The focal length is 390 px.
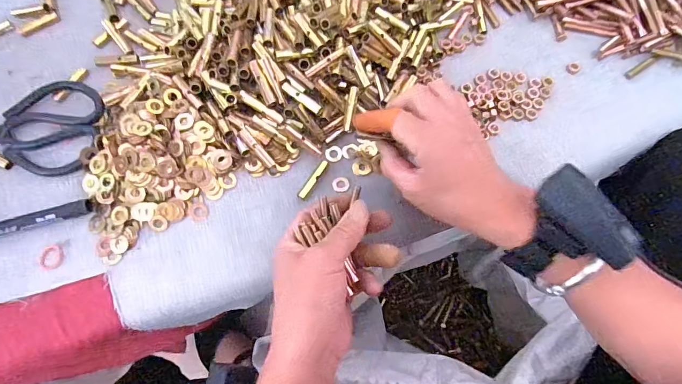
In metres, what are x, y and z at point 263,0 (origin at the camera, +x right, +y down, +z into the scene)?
(-0.081, -0.200, 0.407)

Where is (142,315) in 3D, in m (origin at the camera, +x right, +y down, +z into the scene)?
(-0.169, 0.105, 0.338)

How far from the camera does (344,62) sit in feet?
1.269

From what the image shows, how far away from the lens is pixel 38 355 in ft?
1.092

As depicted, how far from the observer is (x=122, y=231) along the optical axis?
1.150 feet

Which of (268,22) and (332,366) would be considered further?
(268,22)

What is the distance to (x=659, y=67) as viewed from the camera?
40.6 cm

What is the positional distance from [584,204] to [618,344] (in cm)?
12.3

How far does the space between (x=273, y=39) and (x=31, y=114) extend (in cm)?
24.3

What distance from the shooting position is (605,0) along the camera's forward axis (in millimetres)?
416

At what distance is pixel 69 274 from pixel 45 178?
94mm

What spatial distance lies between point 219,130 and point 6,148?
0.202 meters

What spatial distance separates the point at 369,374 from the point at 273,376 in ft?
0.439

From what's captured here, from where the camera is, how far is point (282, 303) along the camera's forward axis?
10.93 inches

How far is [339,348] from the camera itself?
289 mm

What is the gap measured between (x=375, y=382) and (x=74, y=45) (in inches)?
17.80

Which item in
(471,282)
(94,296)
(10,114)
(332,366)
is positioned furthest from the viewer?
(471,282)

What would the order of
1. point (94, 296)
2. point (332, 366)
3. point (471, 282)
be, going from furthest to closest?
point (471, 282) → point (94, 296) → point (332, 366)

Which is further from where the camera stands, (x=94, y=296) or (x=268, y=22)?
(x=268, y=22)

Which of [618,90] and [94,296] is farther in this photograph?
[618,90]

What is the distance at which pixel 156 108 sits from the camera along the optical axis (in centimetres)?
36.6

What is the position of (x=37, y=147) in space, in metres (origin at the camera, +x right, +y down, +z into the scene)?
(-0.286, -0.042, 0.371)

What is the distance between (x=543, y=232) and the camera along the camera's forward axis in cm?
27.2
